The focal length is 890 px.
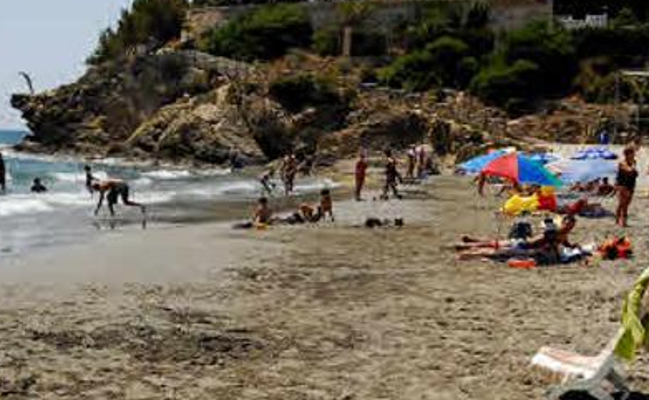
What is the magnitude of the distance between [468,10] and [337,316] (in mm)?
50587

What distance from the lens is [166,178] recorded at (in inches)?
1664

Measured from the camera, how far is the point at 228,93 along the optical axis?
177 ft

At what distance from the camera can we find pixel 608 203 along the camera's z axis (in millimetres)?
23876

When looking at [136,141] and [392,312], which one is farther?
[136,141]

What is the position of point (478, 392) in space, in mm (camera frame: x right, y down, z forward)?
(1168, 1459, 6715)

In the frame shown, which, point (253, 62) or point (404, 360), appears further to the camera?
point (253, 62)

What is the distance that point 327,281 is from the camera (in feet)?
39.3

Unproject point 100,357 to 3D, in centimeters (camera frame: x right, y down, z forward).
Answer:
(-190, 134, 748)

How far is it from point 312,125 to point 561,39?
14993 mm

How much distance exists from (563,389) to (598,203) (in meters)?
17.8

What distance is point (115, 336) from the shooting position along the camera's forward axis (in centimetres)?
827

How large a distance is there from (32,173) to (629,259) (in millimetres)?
36565

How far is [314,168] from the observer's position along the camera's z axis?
4666cm

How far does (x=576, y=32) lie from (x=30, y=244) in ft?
139

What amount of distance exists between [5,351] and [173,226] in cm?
1236

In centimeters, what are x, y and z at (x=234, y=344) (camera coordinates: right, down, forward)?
(-83, 133, 816)

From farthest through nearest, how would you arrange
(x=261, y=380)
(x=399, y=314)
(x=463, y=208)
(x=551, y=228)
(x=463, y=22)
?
(x=463, y=22) → (x=463, y=208) → (x=551, y=228) → (x=399, y=314) → (x=261, y=380)

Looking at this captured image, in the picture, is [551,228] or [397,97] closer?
[551,228]

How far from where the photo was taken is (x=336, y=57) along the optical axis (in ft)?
193

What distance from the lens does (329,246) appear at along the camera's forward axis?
15991mm

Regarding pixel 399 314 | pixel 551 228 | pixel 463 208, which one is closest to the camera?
pixel 399 314

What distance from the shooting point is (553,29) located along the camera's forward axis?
5229 cm
